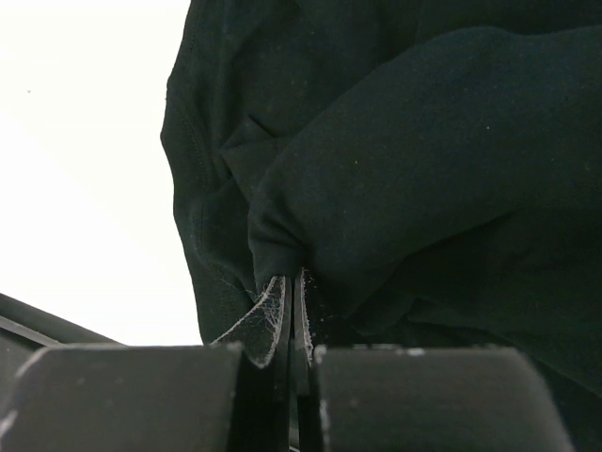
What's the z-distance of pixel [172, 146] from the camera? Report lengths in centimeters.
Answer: 21.7 centimeters
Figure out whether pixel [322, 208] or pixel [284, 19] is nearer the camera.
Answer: pixel [322, 208]
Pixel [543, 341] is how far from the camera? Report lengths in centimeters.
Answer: 14.6 centimeters
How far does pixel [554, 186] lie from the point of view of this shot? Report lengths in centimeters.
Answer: 12.6 centimeters
